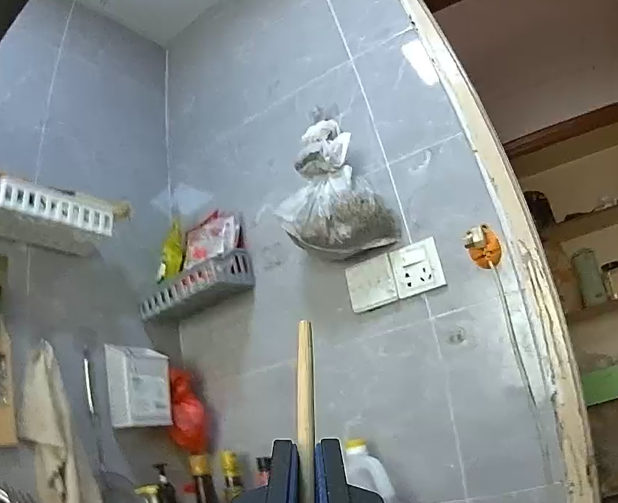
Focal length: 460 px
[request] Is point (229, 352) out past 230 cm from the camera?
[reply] No.
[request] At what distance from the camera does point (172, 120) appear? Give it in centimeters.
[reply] ~124.5 cm.
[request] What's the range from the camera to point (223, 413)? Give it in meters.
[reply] ~0.882 m.
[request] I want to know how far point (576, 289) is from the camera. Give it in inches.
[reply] ~65.4 in.
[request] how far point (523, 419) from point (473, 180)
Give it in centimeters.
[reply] ~38.9 cm.
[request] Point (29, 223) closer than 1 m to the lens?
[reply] Yes.
